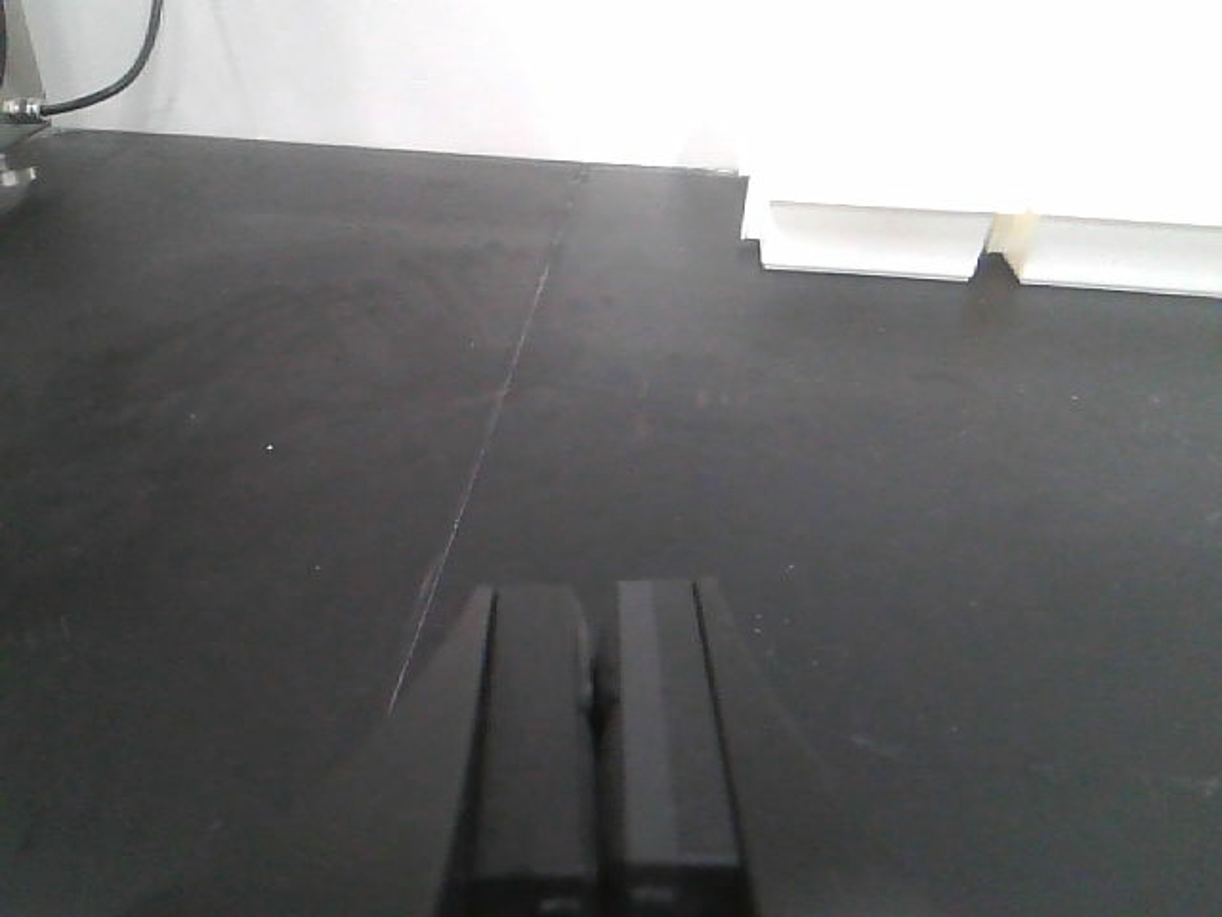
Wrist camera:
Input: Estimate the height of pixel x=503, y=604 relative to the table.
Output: 0.165 m
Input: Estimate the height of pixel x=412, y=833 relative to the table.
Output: 0.176 m
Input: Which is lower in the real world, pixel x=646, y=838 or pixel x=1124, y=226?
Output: pixel x=1124, y=226
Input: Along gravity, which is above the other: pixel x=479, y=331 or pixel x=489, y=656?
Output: pixel x=489, y=656
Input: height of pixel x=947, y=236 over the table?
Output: 0.031 m
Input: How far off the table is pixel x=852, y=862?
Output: 0.178 m
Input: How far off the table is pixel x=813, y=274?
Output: 0.000 m
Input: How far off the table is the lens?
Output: 0.240 m
